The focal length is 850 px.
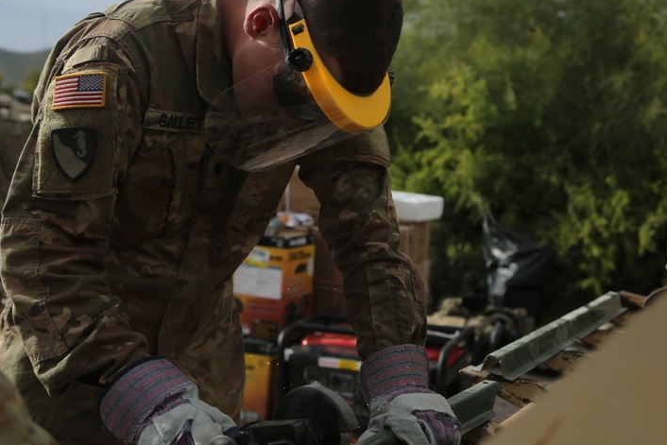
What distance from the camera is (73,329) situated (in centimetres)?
162

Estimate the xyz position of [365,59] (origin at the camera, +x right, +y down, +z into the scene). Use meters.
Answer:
(0.07, -0.35, 1.82)

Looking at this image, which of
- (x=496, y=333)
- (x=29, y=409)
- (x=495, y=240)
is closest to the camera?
(x=29, y=409)

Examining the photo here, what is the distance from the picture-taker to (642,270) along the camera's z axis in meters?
6.89

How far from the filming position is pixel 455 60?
7.90 m

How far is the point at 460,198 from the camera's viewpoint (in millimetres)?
7465

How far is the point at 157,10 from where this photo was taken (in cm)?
193

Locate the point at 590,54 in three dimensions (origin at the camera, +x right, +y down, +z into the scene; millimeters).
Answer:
(2230, -1457, 7371)

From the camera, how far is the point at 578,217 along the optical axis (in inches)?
277

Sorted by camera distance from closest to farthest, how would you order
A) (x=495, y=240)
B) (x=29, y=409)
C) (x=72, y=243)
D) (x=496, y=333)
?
(x=72, y=243) < (x=29, y=409) < (x=496, y=333) < (x=495, y=240)

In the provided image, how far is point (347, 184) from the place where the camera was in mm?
2198

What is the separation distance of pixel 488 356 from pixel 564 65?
552cm

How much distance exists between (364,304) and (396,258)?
147 mm

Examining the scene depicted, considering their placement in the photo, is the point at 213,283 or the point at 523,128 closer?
the point at 213,283

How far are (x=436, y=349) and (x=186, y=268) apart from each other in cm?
233

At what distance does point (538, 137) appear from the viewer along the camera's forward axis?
24.8 feet

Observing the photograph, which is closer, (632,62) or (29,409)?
(29,409)

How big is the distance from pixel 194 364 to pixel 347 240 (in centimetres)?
50

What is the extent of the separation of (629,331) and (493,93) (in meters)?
7.07

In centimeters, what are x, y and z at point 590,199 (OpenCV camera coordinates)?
(208, -18, 690)

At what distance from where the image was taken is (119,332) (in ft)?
5.42

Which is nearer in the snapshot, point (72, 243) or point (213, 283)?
point (72, 243)

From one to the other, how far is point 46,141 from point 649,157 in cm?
619
